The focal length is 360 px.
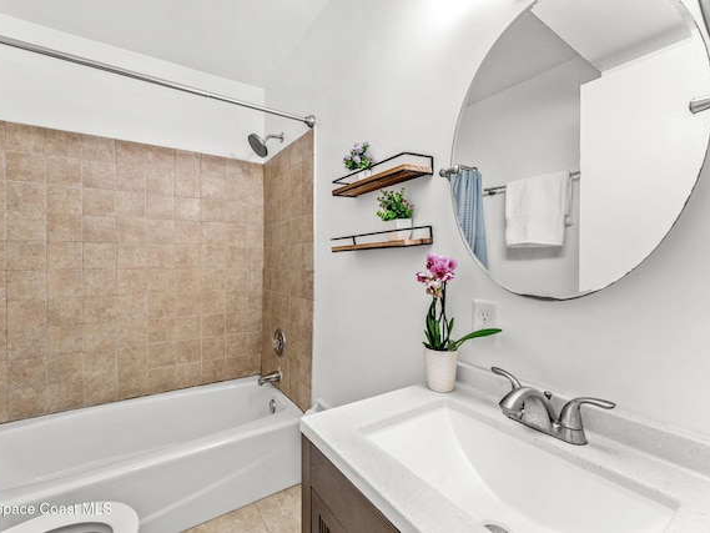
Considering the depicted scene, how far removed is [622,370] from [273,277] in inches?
78.6

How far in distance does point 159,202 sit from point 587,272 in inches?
89.7

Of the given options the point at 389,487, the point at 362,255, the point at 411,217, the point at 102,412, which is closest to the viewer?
the point at 389,487

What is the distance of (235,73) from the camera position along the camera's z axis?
2.41 meters

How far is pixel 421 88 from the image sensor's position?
1.25 m

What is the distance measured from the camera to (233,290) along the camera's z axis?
8.16ft

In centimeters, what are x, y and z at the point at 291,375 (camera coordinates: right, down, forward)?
(-39, 66, 216)

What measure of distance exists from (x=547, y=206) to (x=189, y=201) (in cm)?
213

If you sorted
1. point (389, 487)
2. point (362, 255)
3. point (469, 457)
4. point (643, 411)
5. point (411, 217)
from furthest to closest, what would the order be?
point (362, 255)
point (411, 217)
point (469, 457)
point (643, 411)
point (389, 487)

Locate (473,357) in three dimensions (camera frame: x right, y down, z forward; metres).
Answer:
(0.35, 0.27, 1.07)

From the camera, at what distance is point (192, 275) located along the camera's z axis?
2.33 m

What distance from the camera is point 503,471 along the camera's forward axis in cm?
85

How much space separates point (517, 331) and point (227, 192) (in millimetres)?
2099

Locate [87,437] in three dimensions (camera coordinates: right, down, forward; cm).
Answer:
(-148, 95, 193)

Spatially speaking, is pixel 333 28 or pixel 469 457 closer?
pixel 469 457

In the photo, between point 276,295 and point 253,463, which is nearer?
point 253,463

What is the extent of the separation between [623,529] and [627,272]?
48 cm

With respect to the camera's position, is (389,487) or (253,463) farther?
(253,463)

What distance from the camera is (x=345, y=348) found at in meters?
1.67

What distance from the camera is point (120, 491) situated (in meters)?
1.41

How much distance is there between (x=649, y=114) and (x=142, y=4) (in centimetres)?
219

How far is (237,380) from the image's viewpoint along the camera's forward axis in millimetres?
2474

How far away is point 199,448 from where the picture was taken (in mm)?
1604
